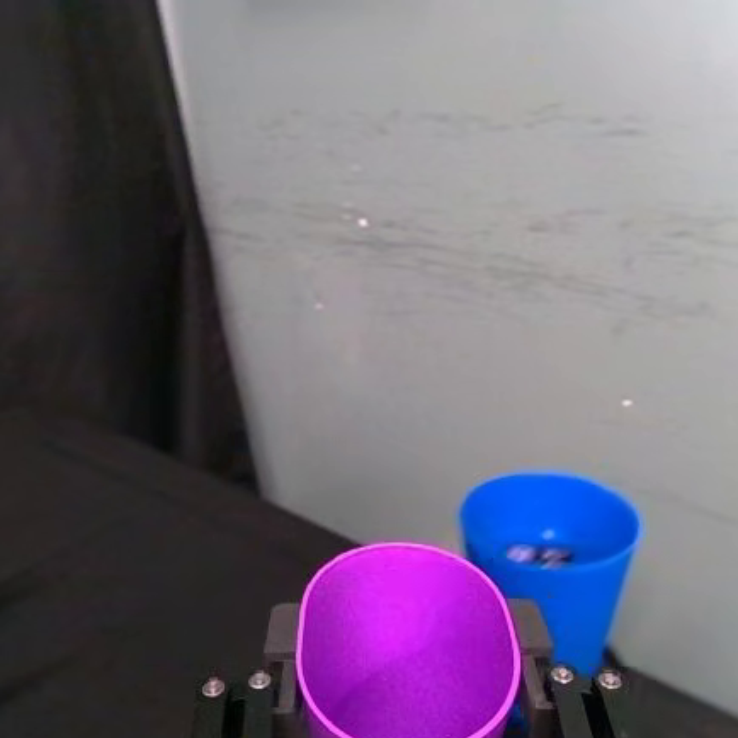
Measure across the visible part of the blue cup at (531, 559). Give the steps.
Physical size: about 5.3 cm
Edge pixels: (465, 540), (622, 587)
Apparent size = sqrt((622 - 465)^2 + (587 - 540)^2) = 164 px
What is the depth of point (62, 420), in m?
0.754
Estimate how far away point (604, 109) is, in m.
0.539
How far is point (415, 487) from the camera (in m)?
0.859
